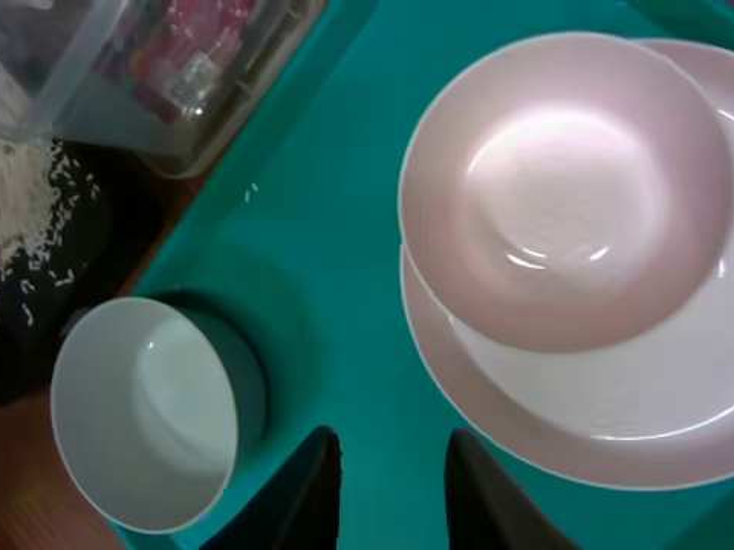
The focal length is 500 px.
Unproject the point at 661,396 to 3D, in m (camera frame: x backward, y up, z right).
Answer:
(-0.212, -0.054, 0.130)

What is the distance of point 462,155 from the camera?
22.0cm

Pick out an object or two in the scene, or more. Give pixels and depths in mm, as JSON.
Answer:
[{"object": "small white bowl", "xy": [135, 404], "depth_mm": 307}, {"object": "round pink plate", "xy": [731, 367], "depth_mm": 202}, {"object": "larger pale bowl", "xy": [563, 184], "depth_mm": 222}]

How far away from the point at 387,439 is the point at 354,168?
144 millimetres

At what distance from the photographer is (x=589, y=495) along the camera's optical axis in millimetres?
228

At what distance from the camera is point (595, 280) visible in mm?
219

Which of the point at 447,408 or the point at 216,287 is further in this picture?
the point at 216,287

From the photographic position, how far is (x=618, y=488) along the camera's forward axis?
0.20m

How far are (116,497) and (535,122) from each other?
282 mm

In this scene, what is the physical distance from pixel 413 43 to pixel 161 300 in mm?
207

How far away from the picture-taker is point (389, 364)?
0.856 ft

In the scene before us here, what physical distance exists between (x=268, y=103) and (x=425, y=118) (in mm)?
107

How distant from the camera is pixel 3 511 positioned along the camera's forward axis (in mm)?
370

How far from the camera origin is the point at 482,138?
220 millimetres

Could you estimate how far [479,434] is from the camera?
245mm

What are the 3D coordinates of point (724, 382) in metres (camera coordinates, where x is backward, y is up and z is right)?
(-0.203, -0.046, 0.153)

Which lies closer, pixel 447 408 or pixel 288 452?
pixel 447 408

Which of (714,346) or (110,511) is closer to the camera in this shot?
(714,346)
